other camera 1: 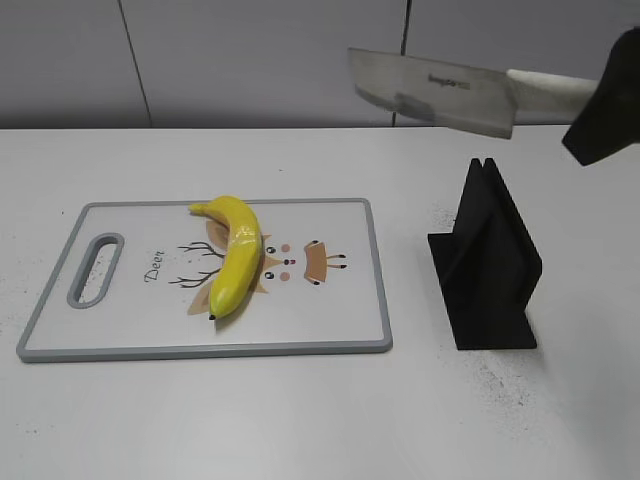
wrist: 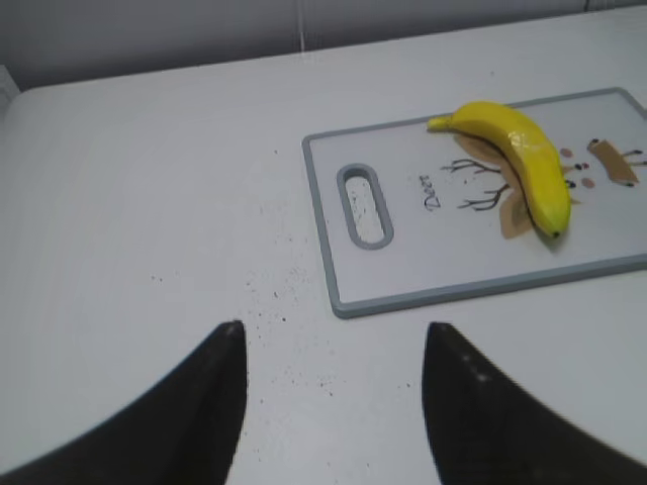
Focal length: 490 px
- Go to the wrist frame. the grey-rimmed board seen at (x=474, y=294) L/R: right
